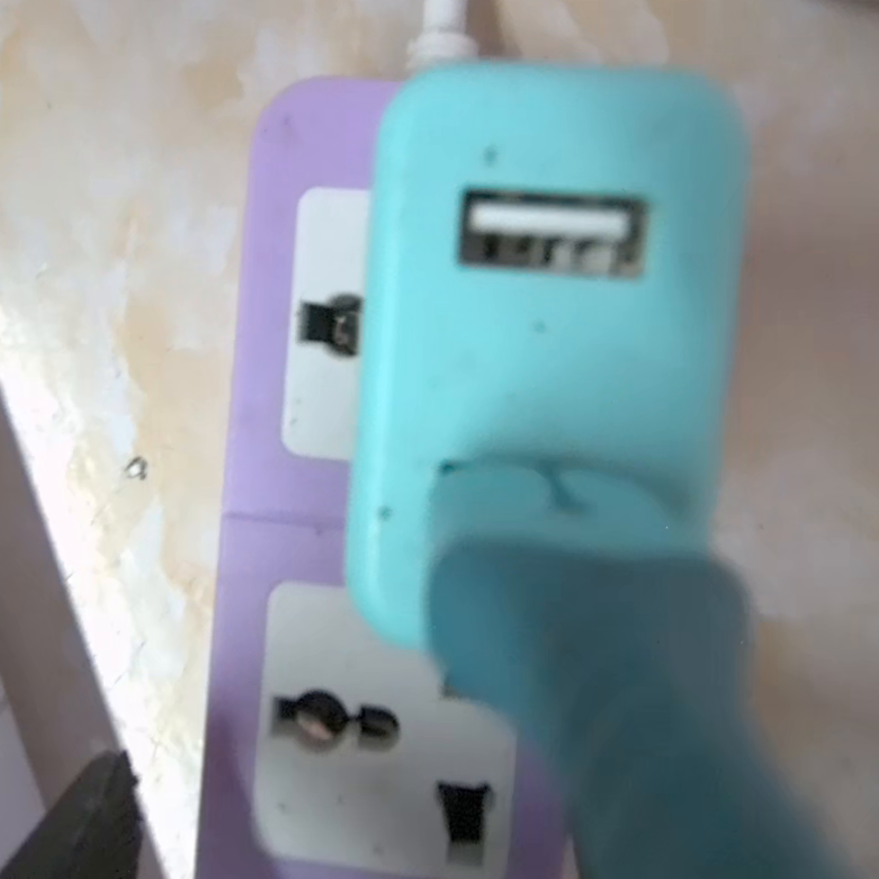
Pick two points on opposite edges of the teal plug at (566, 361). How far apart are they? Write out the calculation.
Real span ≈ 2.5 cm
Opposite edges: (360, 346), (728, 374)
Span in the image = √((728 − 360)² + (374 − 346)²) = 369 px
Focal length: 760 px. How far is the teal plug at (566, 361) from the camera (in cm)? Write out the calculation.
Distance = focal length × real span ÷ span in the image = 760 × 2.5 ÷ 369 = 5.1 cm
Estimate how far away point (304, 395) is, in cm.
10.2
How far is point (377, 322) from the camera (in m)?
0.054
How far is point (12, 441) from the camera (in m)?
0.138
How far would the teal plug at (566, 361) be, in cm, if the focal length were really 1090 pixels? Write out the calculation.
Distance = focal length × real span ÷ span in the image = 1090 × 2.5 ÷ 369 = 7.4 cm
